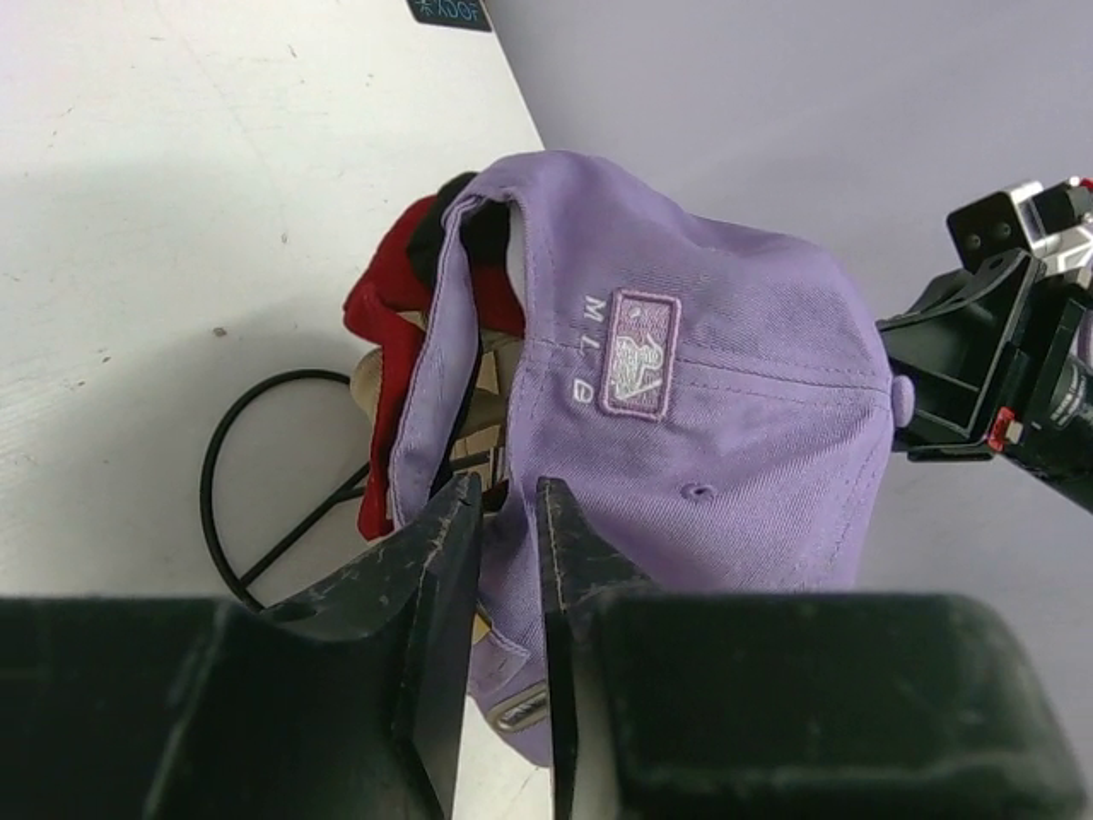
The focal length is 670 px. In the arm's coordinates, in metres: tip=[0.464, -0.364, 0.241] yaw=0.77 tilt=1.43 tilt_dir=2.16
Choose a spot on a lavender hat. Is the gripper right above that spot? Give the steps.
Lavender hat: at (704, 392)
Going straight down, the gripper lands at: (119, 604)
Error right in the image ≈ 0.040 m
Error up in the image ≈ 0.031 m
Image right, in the arm's axes = (cos(yaw), sin(yaw)) = (cos(0.77), sin(0.77)) = (0.718, 0.696)
Image up, in the arm's axes = (-sin(yaw), cos(yaw)) = (-0.696, 0.718)
Move = error right · image right + error up · image up = 0.040 · (0.718, 0.696) + 0.031 · (-0.696, 0.718) = (0.007, 0.050) m
Goal = tip + move = (0.464, -0.364) + (0.007, 0.050) = (0.471, -0.314) m
Distance to move = √(0.007² + 0.050²) = 0.050 m
Lined up (within 0.02 m)? 0.050 ≥ 0.02, so no
